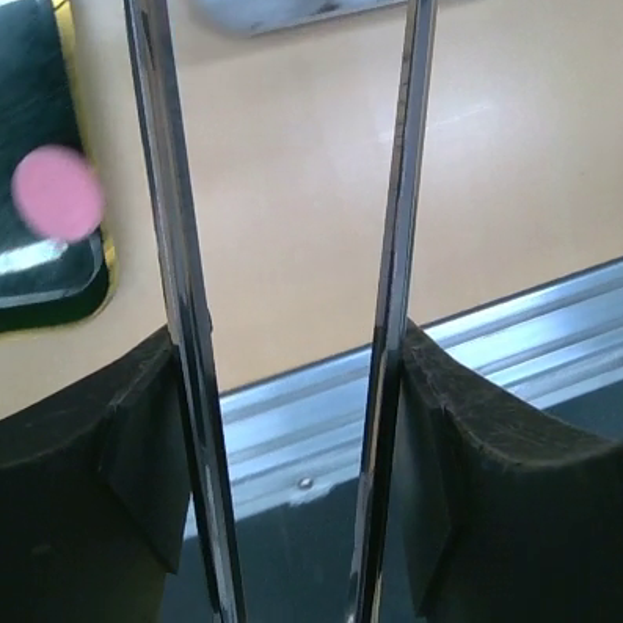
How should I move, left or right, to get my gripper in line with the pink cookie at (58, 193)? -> left
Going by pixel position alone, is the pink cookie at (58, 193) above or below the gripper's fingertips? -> above
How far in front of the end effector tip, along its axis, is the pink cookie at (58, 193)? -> ~11.6cm
